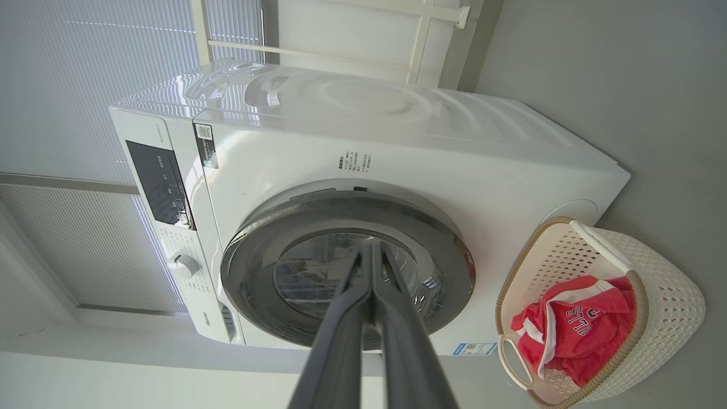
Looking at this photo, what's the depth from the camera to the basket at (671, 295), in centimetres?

32 centimetres

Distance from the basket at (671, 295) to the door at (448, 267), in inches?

11 inches

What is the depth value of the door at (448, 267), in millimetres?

514 millimetres

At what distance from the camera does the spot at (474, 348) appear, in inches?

30 inches

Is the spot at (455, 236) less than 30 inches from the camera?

yes

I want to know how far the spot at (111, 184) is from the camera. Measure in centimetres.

151 centimetres

